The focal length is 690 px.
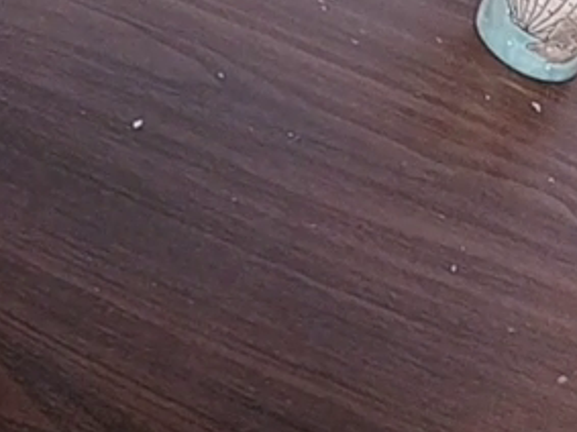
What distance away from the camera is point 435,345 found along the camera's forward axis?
11.09 inches

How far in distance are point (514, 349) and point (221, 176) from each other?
15.1 centimetres

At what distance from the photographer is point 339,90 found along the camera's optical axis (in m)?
0.355

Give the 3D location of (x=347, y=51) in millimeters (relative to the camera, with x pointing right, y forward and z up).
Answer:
(32, 374, 91)

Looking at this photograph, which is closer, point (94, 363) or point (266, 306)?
point (94, 363)

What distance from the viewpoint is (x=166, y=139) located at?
0.315 metres

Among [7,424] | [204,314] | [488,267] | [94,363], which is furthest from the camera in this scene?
[488,267]

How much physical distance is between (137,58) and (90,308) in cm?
14.2

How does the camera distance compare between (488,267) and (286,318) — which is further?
(488,267)

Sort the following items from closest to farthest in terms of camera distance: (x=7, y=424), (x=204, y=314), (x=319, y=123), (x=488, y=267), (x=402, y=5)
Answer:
(x=7, y=424), (x=204, y=314), (x=488, y=267), (x=319, y=123), (x=402, y=5)

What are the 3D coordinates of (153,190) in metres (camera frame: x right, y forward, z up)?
(-0.058, 0.298, 0.011)

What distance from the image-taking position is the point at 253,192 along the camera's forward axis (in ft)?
1.010

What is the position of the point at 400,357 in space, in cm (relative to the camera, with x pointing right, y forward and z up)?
(4.6, 27.5, -5.7)

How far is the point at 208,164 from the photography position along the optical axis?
312 mm

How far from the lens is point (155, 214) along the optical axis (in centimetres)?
29.1

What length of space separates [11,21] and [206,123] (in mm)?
127

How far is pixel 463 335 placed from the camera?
0.287 meters

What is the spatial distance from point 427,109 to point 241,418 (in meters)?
0.196

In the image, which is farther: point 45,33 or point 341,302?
point 45,33

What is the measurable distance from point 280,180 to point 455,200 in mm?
86

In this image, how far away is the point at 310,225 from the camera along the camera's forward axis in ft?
0.994

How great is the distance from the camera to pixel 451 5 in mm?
422

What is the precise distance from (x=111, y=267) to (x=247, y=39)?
0.511 ft
